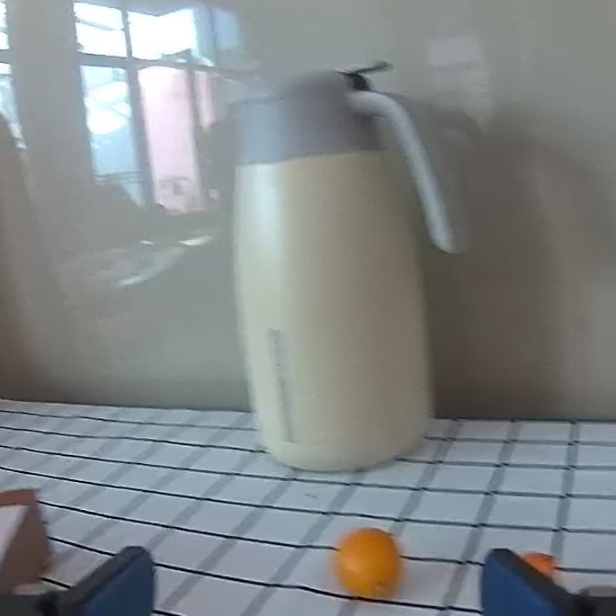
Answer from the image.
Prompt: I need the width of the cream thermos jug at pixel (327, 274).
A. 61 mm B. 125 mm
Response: B. 125 mm

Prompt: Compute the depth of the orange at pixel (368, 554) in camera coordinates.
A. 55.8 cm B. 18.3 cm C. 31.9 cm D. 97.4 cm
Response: C. 31.9 cm

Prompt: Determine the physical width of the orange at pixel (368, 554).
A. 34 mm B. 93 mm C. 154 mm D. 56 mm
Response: A. 34 mm

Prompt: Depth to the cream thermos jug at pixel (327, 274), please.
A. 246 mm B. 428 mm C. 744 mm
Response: B. 428 mm

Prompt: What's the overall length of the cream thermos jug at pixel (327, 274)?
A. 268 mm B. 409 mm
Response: A. 268 mm

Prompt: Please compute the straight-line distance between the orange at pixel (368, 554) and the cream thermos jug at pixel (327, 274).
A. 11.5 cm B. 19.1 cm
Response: B. 19.1 cm

